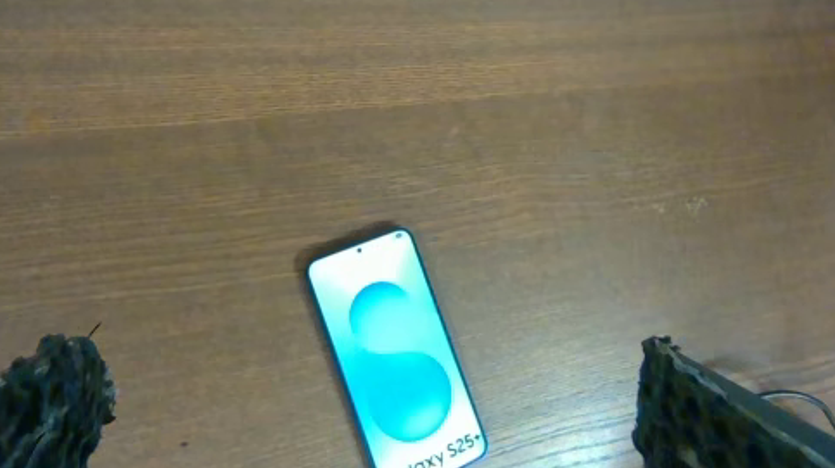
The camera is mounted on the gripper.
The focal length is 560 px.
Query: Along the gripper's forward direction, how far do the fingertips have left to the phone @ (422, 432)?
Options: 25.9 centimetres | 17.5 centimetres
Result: 17.5 centimetres
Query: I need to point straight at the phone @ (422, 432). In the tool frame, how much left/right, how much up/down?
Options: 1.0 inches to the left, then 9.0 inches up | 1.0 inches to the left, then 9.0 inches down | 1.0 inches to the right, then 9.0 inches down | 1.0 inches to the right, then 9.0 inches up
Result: 1.0 inches to the right, then 9.0 inches down
